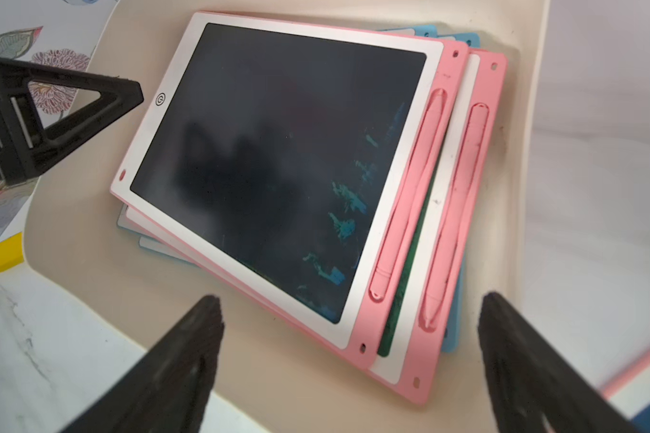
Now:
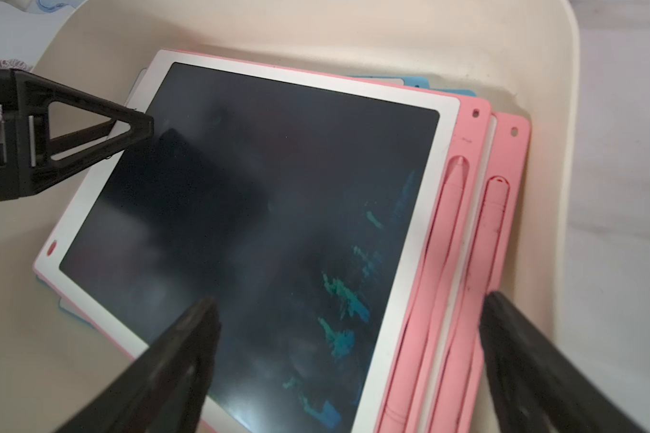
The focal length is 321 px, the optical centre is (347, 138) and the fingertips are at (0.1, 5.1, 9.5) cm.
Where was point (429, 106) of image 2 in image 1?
[418, 50]
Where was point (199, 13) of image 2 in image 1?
out of view
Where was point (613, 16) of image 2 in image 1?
out of view
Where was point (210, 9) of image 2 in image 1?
out of view
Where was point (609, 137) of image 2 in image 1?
[592, 58]
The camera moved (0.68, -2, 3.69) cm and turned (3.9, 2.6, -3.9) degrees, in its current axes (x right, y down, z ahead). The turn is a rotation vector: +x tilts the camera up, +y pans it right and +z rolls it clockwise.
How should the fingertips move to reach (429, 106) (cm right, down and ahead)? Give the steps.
Match in image 1: (418, 50)
Lens distortion: small, but non-square pixels can throw off triangulation
Depth ~ 17.0 cm
Right of the camera = (x - centre x) * depth / focal length = (429 - 347) * 17.0 / 321 = 4.3 cm
Down from the camera = (y - centre y) * depth / focal length = (106 - 138) * 17.0 / 321 = -1.7 cm
Offset = (right, down, depth) - fingertips = (4.3, -1.7, 17.0) - (0.1, 5.1, 9.5) = (4.2, -6.8, 7.5) cm
Between the fingers? no
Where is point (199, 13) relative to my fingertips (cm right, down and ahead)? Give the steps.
Match in image 1: out of view, so can't triangulate
Depth ~ 24.8 cm
Right of the camera ~ -11.4 cm
Down from the camera ~ -9.0 cm
Offset = (right, down, depth) - fingertips = (-11.4, -9.0, 24.8) - (0.1, 5.1, 9.5) = (-11.5, -14.1, 15.3) cm
Between the fingers? no
